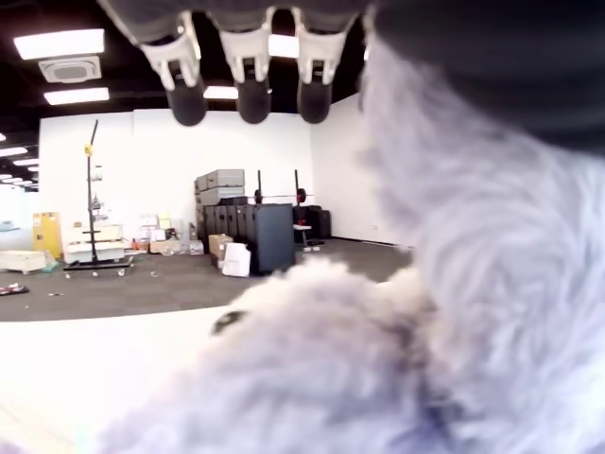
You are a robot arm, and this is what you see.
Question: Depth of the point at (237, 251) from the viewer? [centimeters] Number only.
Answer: 404

